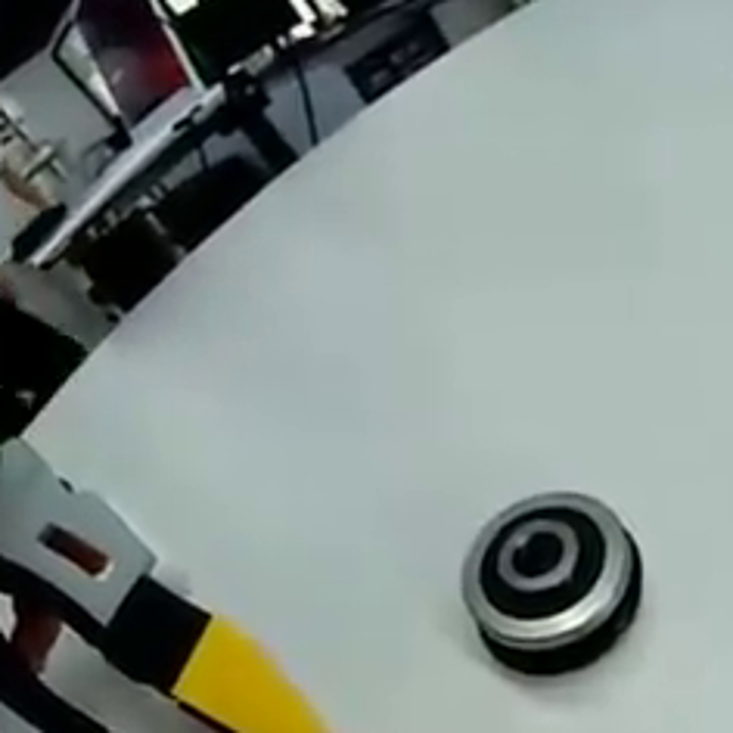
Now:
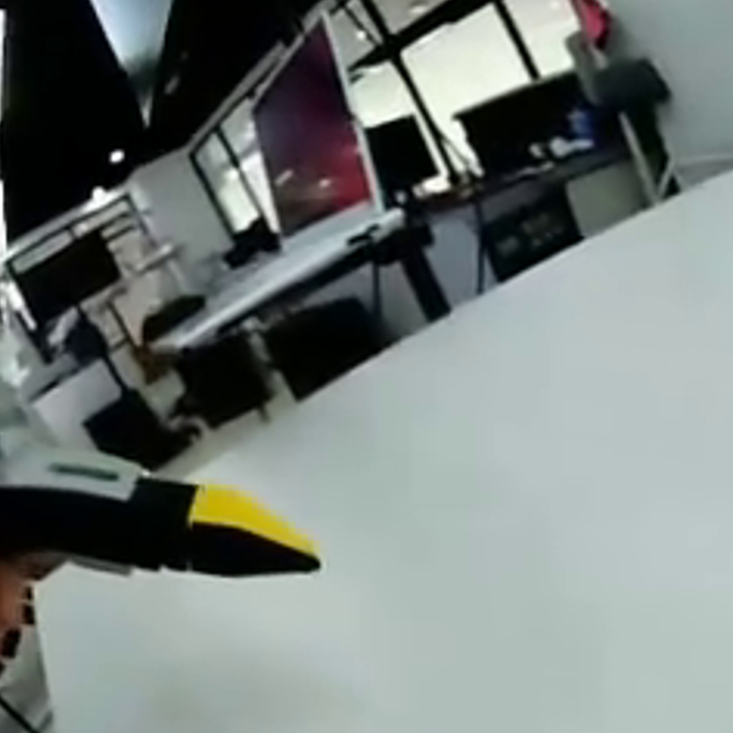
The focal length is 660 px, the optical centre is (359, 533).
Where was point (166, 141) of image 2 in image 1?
[23, 47]
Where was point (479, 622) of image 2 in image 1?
[267, 458]
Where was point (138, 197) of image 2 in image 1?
[8, 107]
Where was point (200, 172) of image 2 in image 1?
[65, 67]
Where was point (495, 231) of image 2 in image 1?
[364, 67]
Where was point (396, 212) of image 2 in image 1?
[217, 89]
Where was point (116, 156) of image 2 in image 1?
out of view
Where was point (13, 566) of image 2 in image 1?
moved
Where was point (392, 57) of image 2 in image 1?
out of view
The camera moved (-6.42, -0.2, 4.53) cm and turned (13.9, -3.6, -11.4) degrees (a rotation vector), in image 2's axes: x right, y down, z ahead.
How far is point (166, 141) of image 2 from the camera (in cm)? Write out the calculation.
Match in image 1: (23, 47)
Lens distortion: too large to triangulate
Depth by eye ~ 434.5 cm
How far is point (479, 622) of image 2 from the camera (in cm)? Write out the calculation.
Match in image 1: (267, 458)
Lens distortion: small
Corrected for the turn = (267, 458) rotated by (-13.9, 3.6, 11.4) degrees = (310, 605)
Shift in x = 310 - 479 = -169 px
Pixels from centre = 310 - 359 = -49 px
Depth = (focal length * move right - pixels from centre * move ahead) / shift = (660 * (-6.42) - (-49) * 4.53) / (-169) = (-4237.2 - (-221.97)) / (-169) = -4015.23 / (-169) = 23.8 cm
